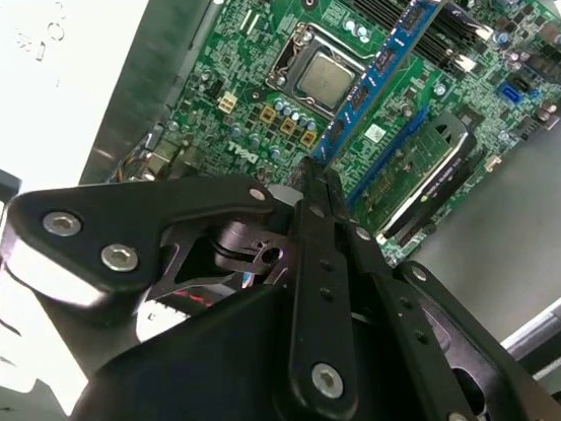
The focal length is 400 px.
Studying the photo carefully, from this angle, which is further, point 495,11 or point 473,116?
point 473,116

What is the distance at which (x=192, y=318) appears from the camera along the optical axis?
7.6 cm

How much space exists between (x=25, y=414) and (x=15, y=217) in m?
2.34

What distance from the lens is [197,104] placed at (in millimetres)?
311

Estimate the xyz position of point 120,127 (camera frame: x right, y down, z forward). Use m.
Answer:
(-0.084, -0.044, 0.211)

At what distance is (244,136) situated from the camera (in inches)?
12.69

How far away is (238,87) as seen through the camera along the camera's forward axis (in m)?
0.30

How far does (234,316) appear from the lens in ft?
0.26

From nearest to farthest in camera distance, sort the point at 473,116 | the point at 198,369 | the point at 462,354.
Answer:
the point at 198,369 → the point at 462,354 → the point at 473,116

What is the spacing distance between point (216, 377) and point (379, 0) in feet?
0.89

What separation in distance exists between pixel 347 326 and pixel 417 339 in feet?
0.07

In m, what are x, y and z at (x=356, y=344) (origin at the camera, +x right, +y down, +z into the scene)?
(0.017, 0.030, 0.088)

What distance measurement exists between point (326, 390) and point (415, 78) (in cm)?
27.7

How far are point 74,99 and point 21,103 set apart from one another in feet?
0.08

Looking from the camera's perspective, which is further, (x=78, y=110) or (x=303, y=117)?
(x=303, y=117)

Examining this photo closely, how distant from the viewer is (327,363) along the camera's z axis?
0.226ft

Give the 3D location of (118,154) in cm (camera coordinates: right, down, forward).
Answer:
(-10.0, -3.4, 24.8)

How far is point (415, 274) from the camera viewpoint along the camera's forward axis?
0.12 meters

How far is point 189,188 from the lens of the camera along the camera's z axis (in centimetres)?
10.4

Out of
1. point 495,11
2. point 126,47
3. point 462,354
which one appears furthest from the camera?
point 495,11

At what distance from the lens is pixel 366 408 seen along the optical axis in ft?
0.24

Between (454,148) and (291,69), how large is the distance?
12.6cm

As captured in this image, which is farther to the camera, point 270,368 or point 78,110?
point 78,110
